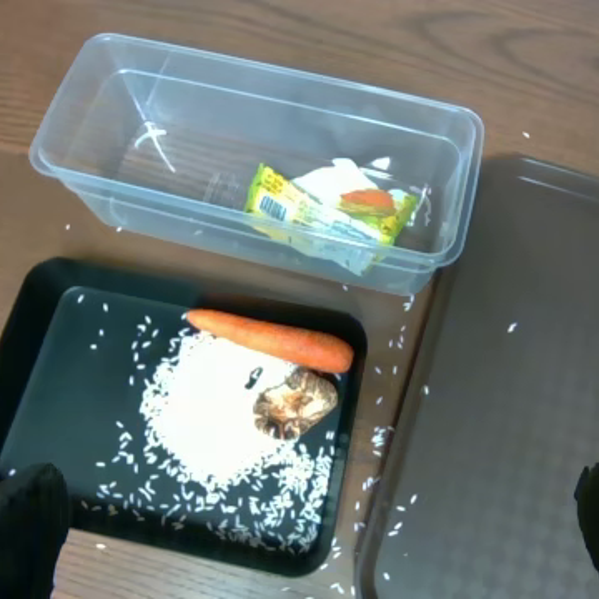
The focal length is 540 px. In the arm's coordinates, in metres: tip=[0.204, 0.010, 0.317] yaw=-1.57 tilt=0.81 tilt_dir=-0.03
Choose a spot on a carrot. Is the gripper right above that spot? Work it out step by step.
Carrot: pixel (301, 346)
Going straight down, the gripper lands at: (311, 497)
Error right in the image ≈ -0.010 m
Error up in the image ≈ 0.108 m
Image right, in the arm's axes = (cos(yaw), sin(yaw)) = (cos(-1.57), sin(-1.57)) = (0.001, -1.000)
Image up, in the arm's axes = (-sin(yaw), cos(yaw)) = (1.000, 0.001)
Move = error right · image right + error up · image up = -0.010 · (0.001, -1.000) + 0.108 · (1.000, 0.001) = (0.108, 0.010) m
Goal = tip + move = (0.204, 0.010) + (0.108, 0.010) = (0.312, 0.020) m
Length of the move = √(0.108² + 0.010²) = 0.108 m
Lined up (within 0.02 m)? 0.108 ≥ 0.02, so no
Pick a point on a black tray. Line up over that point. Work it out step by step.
Black tray: pixel (44, 421)
Going straight down, the gripper lands at: (311, 497)
Error right in the image ≈ -0.208 m
Error up in the image ≈ 0.052 m
Image right, in the arm's axes = (cos(yaw), sin(yaw)) = (cos(-1.57), sin(-1.57)) = (0.001, -1.000)
Image up, in the arm's axes = (-sin(yaw), cos(yaw)) = (1.000, 0.001)
Move = error right · image right + error up · image up = -0.208 · (0.001, -1.000) + 0.052 · (1.000, 0.001) = (0.052, 0.208) m
Goal = tip + move = (0.204, 0.010) + (0.052, 0.208) = (0.256, 0.218) m
Length of the move = √(0.052² + 0.208²) = 0.214 m
Lined up before the move (within 0.02 m)? 0.214 ≥ 0.02, so no
